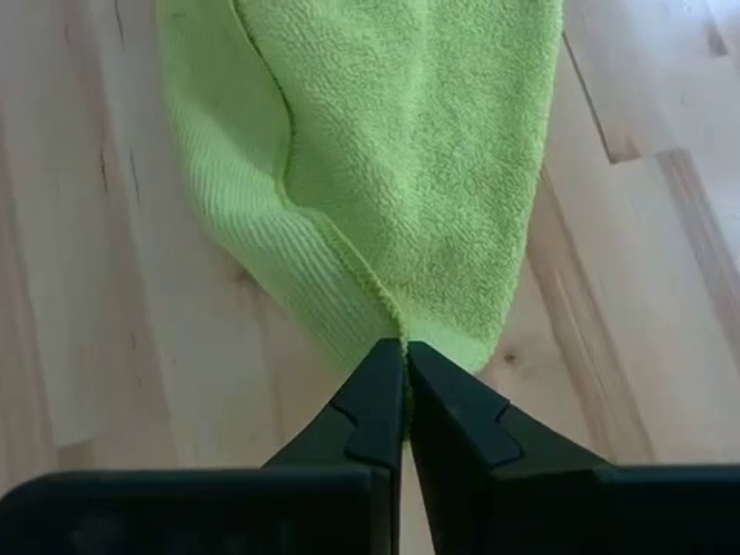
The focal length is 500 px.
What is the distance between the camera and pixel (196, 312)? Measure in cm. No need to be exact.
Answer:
21
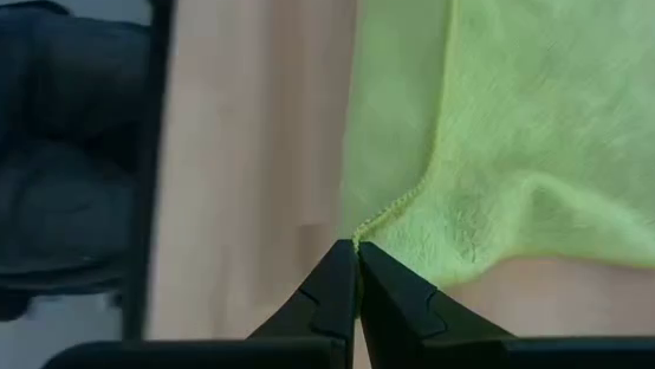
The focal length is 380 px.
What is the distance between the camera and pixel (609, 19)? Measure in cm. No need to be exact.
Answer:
19
